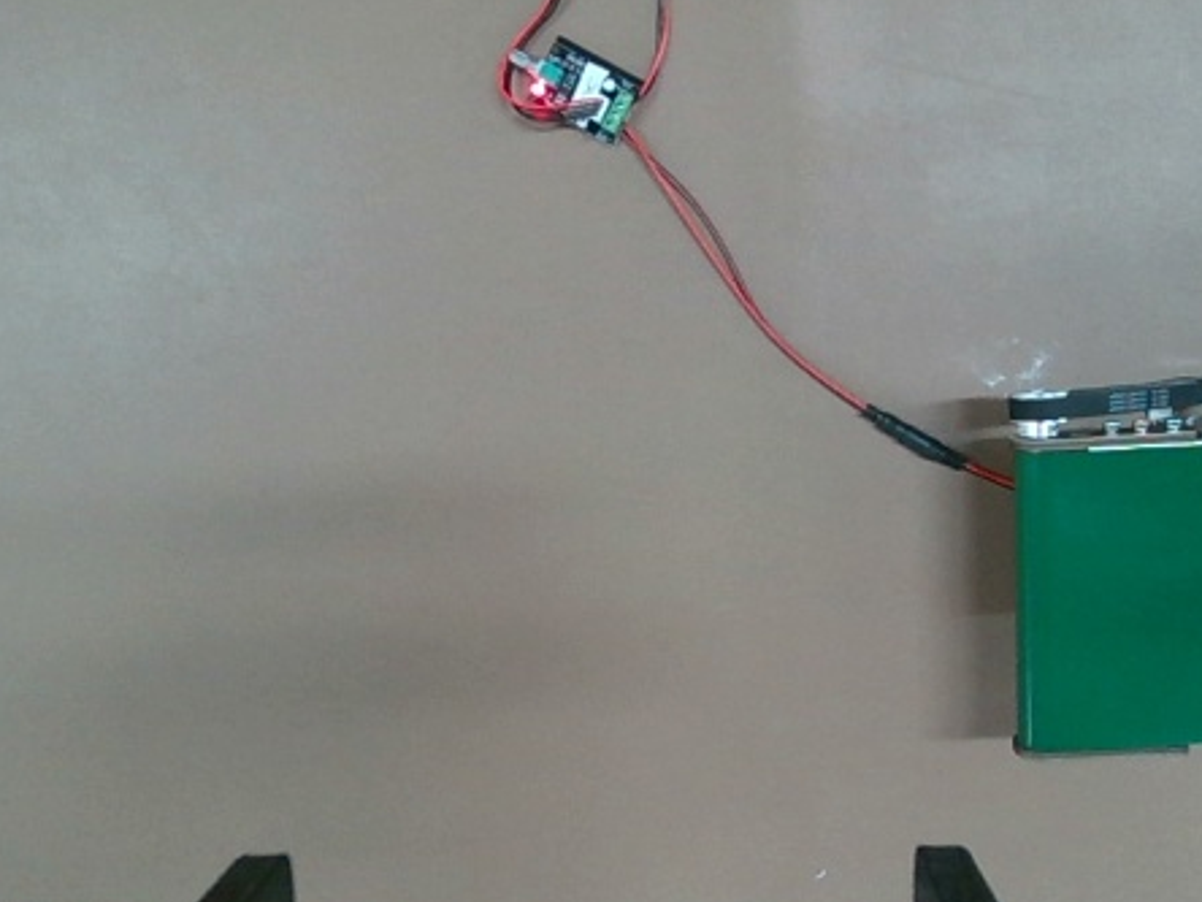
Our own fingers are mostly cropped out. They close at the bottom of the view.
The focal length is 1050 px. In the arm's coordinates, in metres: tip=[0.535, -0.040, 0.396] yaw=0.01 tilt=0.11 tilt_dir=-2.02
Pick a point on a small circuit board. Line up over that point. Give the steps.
Small circuit board: at (594, 93)
Spot straight below the gripper: (694, 452)
Error right in the picture: about -0.045 m
Error up in the picture: about 0.183 m
Picture right, in the arm's axes = (cos(yaw), sin(yaw)) = (cos(0.01), sin(0.01)) = (1.000, 0.010)
Picture up, in the arm's axes = (-sin(yaw), cos(yaw)) = (-0.010, 1.000)
Move = error right * picture right + error up * picture up = -0.045 * (1.000, 0.010) + 0.183 * (-0.010, 1.000) = (-0.047, 0.183) m
Target = tip + move = (0.535, -0.040) + (-0.047, 0.183) = (0.488, 0.143) m
Length of the move = sqrt((-0.047)^2 + 0.183^2) = 0.189 m
Lined up to begin with (within 0.02 m)? 0.189 >= 0.02, so no
